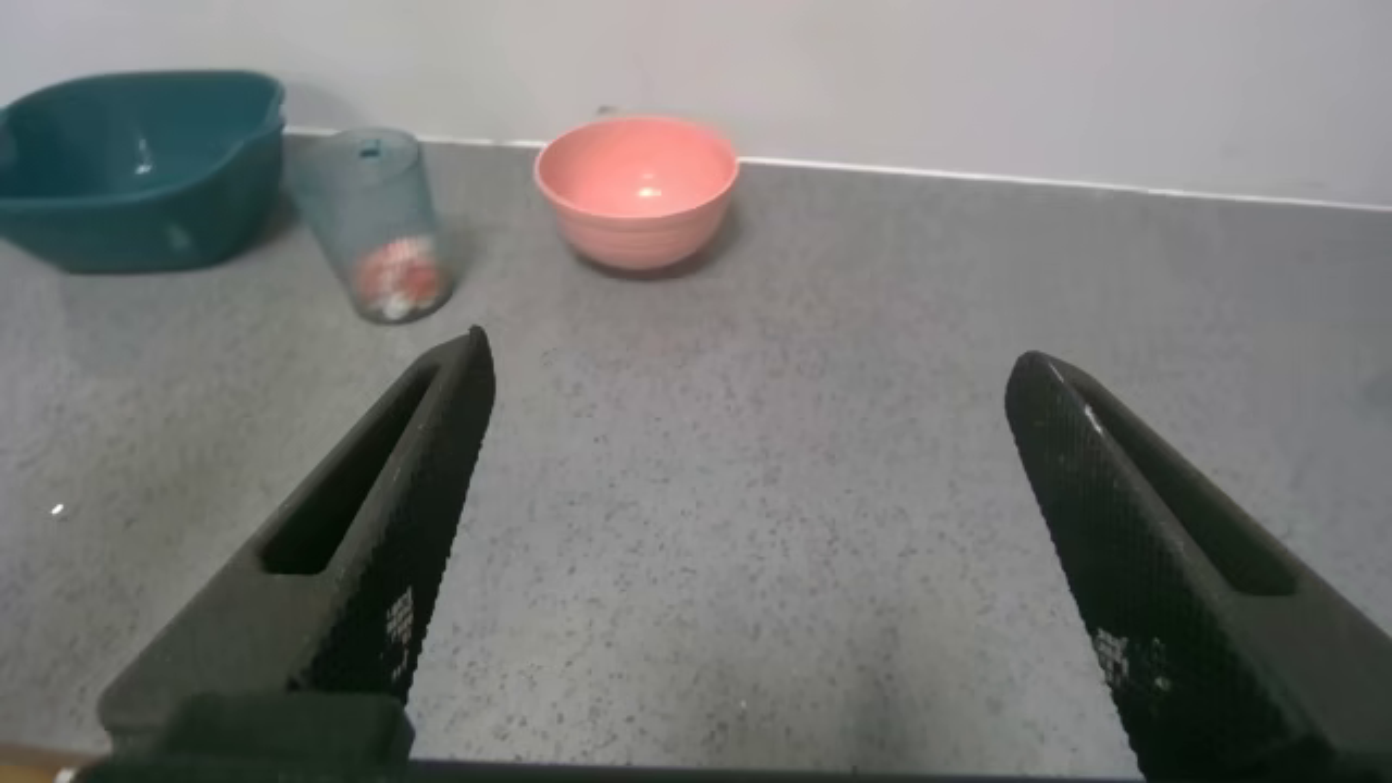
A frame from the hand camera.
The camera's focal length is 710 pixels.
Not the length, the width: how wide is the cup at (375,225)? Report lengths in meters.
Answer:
My estimate is 0.072 m.
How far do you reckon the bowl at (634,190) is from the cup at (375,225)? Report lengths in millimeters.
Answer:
That's roughly 216 mm.
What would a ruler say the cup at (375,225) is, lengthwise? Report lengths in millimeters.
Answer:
136 mm end to end.
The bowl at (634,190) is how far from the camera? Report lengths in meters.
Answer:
Estimated at 0.580 m.
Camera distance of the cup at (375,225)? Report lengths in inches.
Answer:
Close to 17.2 in.
